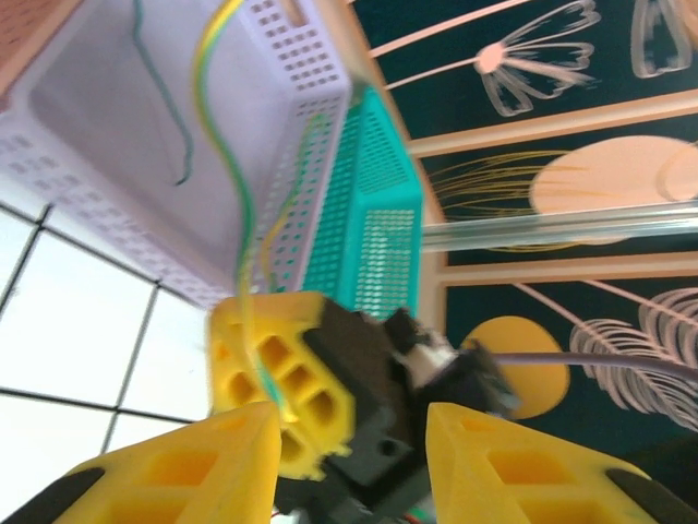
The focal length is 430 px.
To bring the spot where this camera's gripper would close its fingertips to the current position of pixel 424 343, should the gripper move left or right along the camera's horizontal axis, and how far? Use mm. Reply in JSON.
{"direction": "right", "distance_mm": 40}

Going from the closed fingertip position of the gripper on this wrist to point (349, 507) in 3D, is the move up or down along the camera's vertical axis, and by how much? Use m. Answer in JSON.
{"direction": "down", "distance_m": 0.040}

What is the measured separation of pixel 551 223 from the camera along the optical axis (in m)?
0.787

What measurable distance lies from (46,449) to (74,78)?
247mm

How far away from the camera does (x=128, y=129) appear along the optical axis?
1.095 ft

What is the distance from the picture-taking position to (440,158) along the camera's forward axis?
2.255ft

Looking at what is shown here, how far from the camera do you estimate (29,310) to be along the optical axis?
0.265 meters

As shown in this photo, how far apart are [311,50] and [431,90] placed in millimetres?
167

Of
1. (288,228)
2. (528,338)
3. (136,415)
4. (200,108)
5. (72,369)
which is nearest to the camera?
(72,369)

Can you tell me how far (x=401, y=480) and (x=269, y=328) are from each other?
0.062 meters

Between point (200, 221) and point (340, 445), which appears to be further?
point (200, 221)

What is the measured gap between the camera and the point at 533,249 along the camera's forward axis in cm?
80.5

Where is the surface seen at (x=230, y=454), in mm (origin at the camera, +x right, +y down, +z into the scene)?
(-19, 30, 69)

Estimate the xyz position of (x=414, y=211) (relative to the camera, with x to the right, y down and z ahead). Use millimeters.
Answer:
(114, -89, 722)

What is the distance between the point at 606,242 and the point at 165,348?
737mm

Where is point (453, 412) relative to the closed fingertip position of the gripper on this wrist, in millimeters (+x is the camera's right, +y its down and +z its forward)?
(19, -5, -9)

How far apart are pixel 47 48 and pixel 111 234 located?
0.405 ft

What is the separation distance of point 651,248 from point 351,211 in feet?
1.882

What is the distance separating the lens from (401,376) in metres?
0.173

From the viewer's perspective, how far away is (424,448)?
136 millimetres

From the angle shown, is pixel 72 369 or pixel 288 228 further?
pixel 288 228

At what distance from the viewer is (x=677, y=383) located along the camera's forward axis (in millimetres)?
633

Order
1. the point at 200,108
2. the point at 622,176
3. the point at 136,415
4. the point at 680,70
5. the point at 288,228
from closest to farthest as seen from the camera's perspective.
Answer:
the point at 136,415 → the point at 200,108 → the point at 288,228 → the point at 680,70 → the point at 622,176

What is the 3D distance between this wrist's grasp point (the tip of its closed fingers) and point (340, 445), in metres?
0.043

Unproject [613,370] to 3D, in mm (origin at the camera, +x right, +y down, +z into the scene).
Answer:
(421, 167, 675)

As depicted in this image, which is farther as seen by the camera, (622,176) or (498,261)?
(498,261)

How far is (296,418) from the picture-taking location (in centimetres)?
13.6
